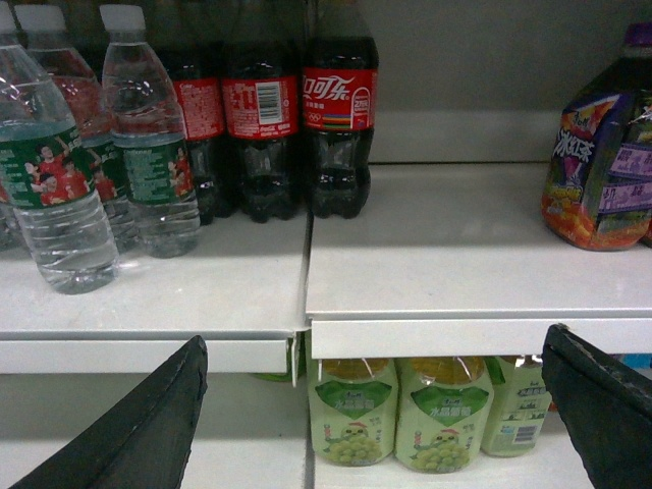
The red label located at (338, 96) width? 2.9 inches.
